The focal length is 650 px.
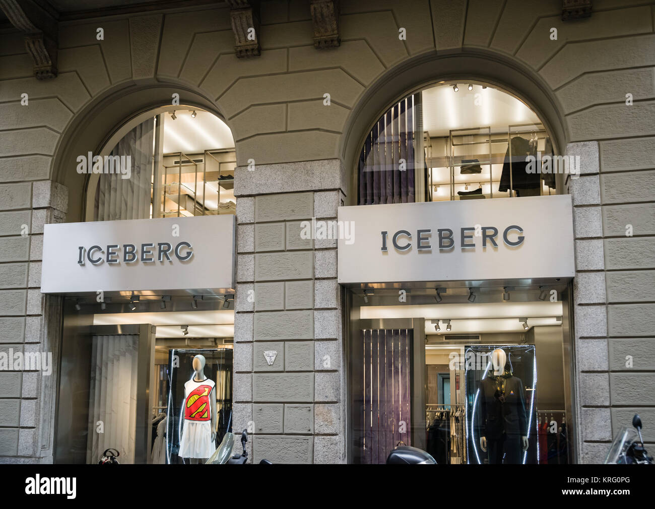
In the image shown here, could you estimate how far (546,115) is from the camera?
10.0m

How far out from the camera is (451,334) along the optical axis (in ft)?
31.7

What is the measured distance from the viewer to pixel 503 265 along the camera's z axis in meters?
9.12

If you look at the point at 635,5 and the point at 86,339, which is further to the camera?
the point at 86,339

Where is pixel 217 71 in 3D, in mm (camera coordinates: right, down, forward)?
(-1797, -2981, 10562)

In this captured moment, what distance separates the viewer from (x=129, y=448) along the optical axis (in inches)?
410

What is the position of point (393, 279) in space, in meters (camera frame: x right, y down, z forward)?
(0.96, 0.36, 9.43)

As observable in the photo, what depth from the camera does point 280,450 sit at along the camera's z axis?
927 centimetres

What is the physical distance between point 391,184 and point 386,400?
11.3 feet

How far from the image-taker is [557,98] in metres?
9.34

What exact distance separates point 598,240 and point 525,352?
74.8 inches

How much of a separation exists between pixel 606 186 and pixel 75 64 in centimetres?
881

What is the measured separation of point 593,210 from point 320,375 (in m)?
4.48

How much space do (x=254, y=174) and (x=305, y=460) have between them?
4345 millimetres

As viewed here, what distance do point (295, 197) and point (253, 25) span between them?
2.84 meters

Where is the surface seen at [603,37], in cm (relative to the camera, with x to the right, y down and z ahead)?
(395, -312, 927)

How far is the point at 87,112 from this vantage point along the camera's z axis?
11.1 metres

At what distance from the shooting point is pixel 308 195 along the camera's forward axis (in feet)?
32.4

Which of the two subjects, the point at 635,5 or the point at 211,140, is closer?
the point at 635,5

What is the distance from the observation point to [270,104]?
10312 mm
